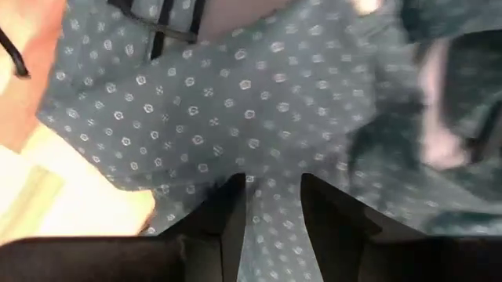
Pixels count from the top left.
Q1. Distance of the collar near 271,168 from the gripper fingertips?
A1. About 1.4 cm.

